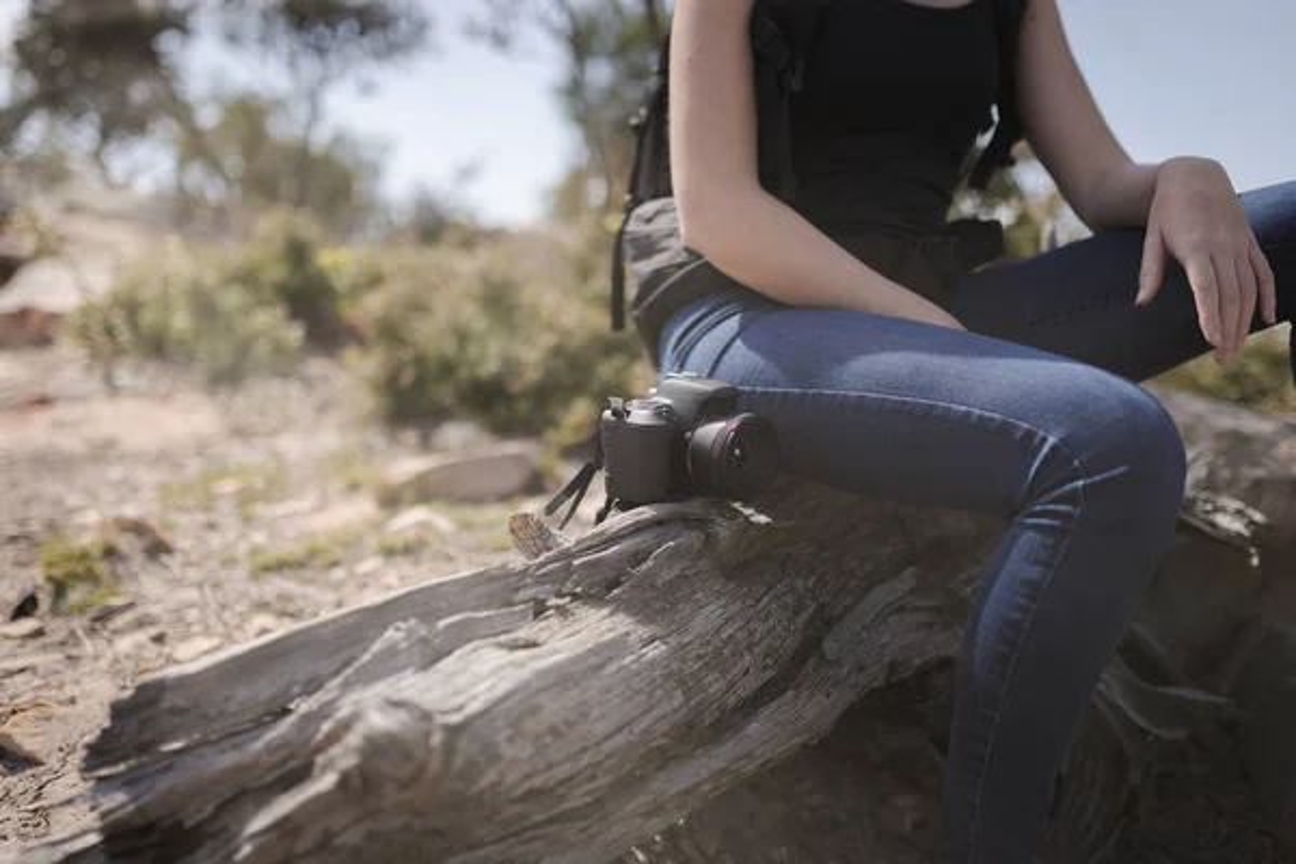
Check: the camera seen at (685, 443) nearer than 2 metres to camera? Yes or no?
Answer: Yes.
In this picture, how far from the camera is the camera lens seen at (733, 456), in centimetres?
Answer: Approximately 85.0 centimetres.
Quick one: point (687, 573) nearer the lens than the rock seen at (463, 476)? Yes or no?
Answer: Yes.
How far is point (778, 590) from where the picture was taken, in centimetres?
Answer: Approximately 94.3 centimetres.
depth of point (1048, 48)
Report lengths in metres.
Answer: Approximately 1.080 metres.
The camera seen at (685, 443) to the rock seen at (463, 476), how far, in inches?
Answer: Approximately 47.7 inches.
